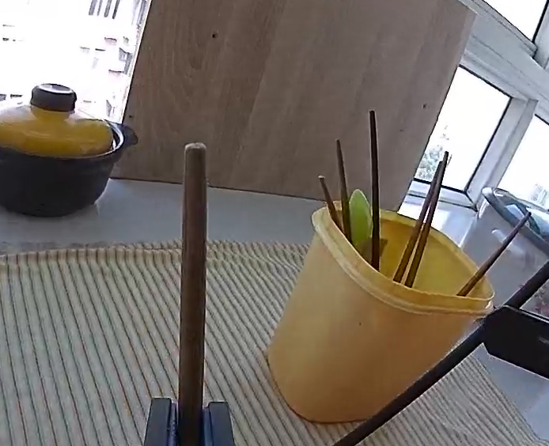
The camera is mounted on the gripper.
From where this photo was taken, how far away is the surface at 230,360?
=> 15.2in
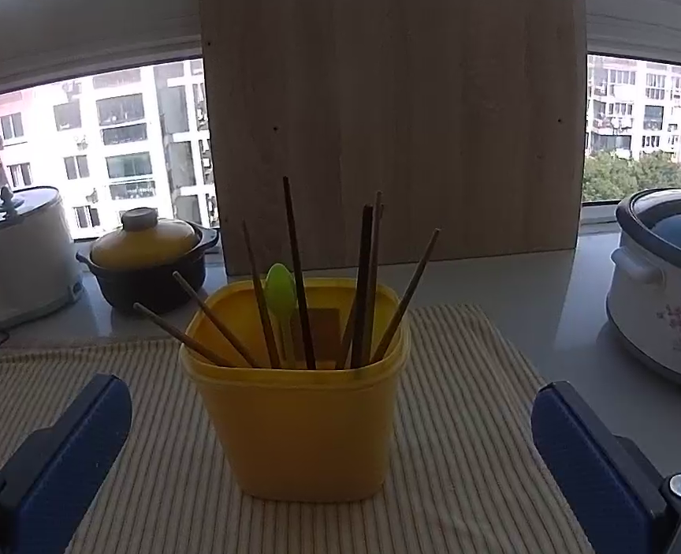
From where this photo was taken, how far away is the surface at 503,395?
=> 17.1in
